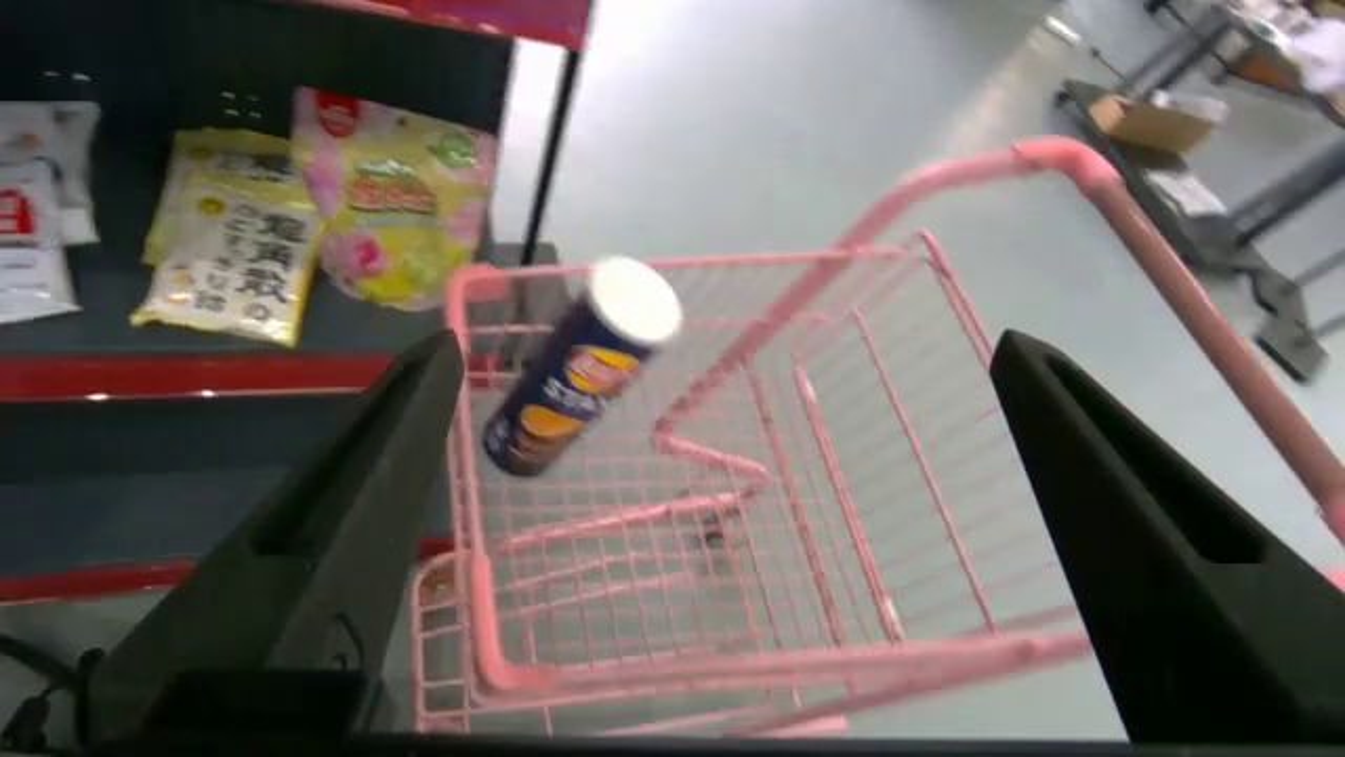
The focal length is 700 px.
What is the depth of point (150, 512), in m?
0.915
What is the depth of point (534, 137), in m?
1.617
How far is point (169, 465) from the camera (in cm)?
94.4
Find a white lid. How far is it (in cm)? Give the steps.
Pixel: (633, 297)
Edge pixels: (596, 263), (670, 337)
Apparent span = √((670 − 596)² + (337 − 263)²) = 105 px
True span ≈ 6.7 cm
Distance from the camera = focal length × true span / apparent span = 700 × 6.7 / 105 = 44.7 cm
